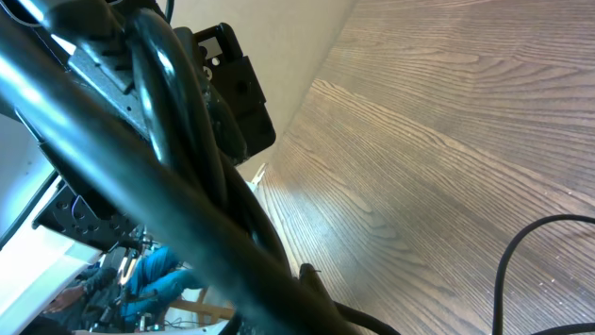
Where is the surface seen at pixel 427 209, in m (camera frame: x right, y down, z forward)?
(0.184, 0.059, 0.434)

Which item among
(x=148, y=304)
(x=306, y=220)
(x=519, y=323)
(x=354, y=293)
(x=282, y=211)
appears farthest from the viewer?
(x=148, y=304)

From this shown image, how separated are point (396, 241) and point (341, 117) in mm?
325

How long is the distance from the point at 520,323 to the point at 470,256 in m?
0.08

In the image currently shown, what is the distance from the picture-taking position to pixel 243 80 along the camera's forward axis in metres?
0.16

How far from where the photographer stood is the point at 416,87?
0.53m

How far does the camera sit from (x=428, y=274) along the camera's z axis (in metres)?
0.40

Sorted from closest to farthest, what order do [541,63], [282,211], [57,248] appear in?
[57,248], [541,63], [282,211]

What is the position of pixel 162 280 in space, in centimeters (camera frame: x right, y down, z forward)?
(-79.4, 66.6, 179.5)

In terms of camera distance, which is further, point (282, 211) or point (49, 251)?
point (282, 211)

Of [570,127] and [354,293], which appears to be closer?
[570,127]

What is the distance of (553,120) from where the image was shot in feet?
1.12

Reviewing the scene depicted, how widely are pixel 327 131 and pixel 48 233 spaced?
57.5 cm

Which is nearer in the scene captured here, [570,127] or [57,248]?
[57,248]

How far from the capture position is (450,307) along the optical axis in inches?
14.32

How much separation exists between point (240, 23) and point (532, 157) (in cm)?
68.5

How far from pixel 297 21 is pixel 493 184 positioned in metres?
0.65

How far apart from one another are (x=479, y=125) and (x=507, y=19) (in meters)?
0.16

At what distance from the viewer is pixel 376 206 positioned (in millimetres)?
513

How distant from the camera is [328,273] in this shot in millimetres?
555

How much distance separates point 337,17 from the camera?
2.762 ft

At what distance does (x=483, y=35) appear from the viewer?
1.490 ft

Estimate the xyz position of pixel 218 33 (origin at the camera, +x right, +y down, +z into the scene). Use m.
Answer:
(-0.040, -0.068, 0.155)
